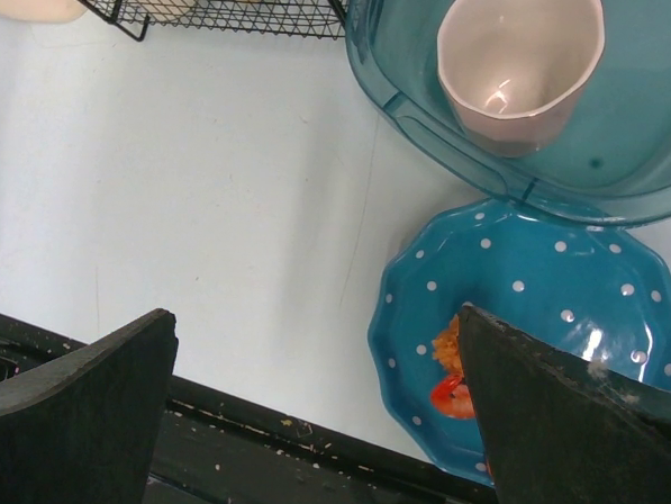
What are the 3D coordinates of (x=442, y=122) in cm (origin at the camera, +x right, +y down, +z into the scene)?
(6.5, -7.9, 29.8)

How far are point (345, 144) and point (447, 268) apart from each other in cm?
13.3

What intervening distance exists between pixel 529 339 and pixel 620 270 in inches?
9.77

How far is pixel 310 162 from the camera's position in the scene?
40.9 centimetres

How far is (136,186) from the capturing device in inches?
18.40

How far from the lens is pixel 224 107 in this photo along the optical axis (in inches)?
17.46

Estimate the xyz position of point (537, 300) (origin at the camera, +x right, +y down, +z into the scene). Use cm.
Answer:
(13.7, 3.3, 33.3)

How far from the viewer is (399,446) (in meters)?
0.363

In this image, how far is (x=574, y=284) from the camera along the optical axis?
32.7cm

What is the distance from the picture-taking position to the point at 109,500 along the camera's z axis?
9.8 centimetres

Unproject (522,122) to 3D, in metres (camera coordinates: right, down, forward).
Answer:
(0.097, -0.067, 0.255)

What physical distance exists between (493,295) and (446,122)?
125mm

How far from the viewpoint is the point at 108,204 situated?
0.477m

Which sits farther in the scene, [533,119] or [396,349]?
[396,349]

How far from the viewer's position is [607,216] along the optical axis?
0.847 ft

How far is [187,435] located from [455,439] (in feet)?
0.766

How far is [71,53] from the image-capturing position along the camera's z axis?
20.36 inches

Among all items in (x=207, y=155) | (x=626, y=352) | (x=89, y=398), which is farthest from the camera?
(x=207, y=155)

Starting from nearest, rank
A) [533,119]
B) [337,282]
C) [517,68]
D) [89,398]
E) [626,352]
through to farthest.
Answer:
[89,398]
[533,119]
[626,352]
[517,68]
[337,282]

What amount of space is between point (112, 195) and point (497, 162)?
37.2cm

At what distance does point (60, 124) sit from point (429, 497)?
512mm

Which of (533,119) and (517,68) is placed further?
(517,68)

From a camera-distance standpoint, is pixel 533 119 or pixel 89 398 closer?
pixel 89 398
